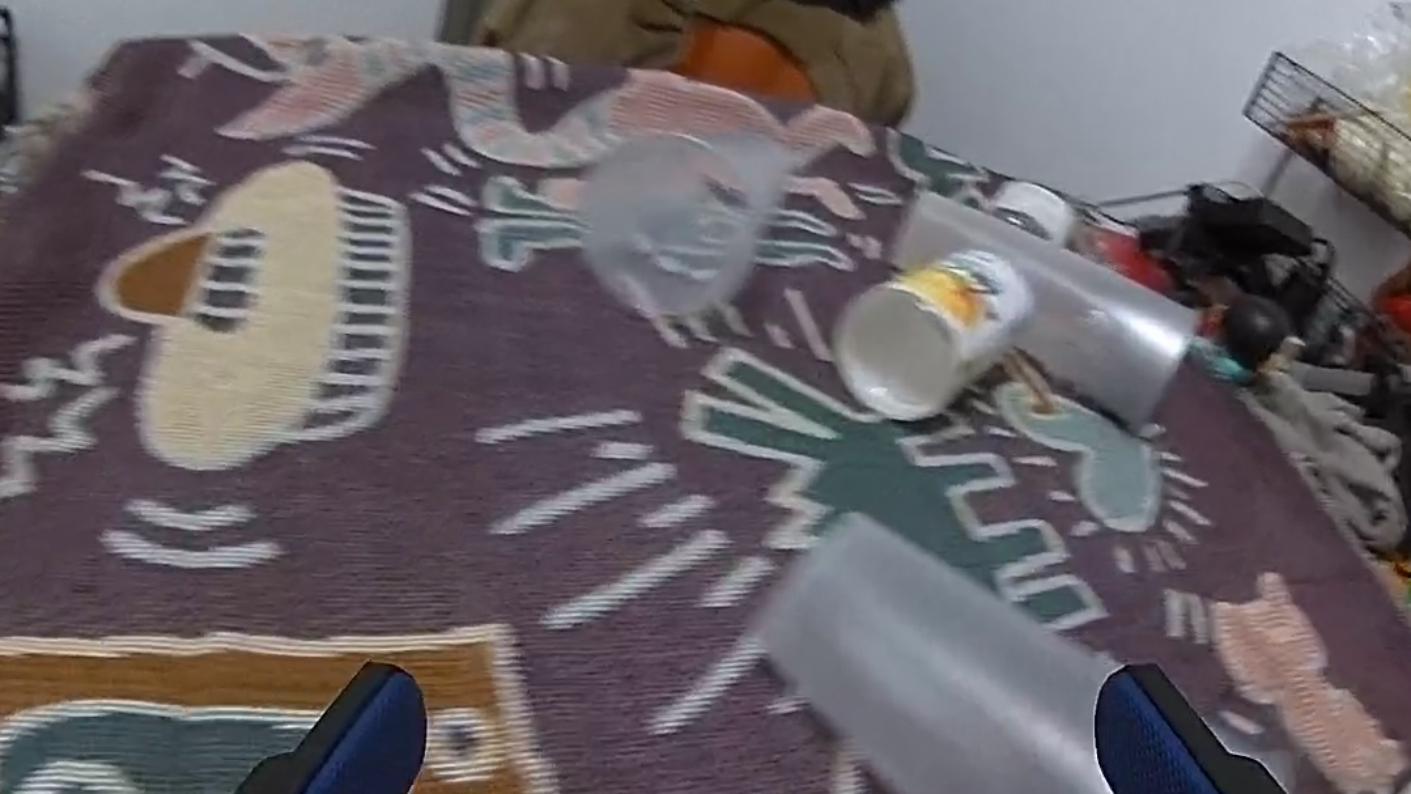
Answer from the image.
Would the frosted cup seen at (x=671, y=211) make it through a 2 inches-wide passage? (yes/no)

no

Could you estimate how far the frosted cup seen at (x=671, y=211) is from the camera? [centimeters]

35 centimeters from the camera.

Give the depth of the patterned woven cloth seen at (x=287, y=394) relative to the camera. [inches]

Close to 10 inches.

